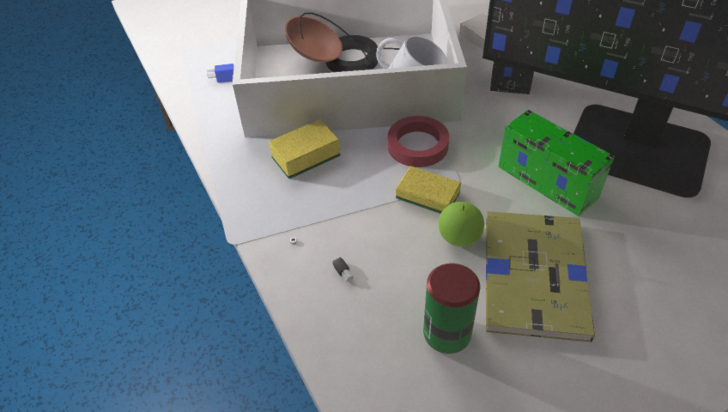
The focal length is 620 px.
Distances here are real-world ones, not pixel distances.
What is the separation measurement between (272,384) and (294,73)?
2.822 ft

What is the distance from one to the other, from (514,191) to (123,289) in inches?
52.69

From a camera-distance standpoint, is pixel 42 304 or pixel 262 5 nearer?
pixel 262 5

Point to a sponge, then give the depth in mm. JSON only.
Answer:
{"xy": [305, 148], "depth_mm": 1061}

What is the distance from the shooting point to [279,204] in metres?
1.030

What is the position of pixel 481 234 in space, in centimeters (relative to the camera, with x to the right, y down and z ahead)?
(17.6, 4.3, 93.5)

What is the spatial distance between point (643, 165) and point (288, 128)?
61.9cm

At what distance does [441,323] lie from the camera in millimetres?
784

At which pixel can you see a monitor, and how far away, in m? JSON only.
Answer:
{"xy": [632, 63], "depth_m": 0.979}

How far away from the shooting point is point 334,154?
1092mm

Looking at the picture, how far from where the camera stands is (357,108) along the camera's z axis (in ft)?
3.657

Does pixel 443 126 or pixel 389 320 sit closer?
pixel 389 320

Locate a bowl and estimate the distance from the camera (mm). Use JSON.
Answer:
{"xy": [314, 40], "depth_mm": 1272}

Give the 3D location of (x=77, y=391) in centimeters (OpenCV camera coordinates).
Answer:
(-77.1, 50.1, 168.0)

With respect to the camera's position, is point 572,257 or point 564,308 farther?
point 572,257

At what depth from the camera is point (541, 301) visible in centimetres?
86.9

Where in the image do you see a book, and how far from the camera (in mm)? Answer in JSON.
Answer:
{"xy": [536, 277], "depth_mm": 896}

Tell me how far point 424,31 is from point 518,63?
1.060 ft

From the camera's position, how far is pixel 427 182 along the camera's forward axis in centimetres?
101.9

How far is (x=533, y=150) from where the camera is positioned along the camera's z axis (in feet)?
3.234

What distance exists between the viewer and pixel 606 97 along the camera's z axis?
118.7 cm
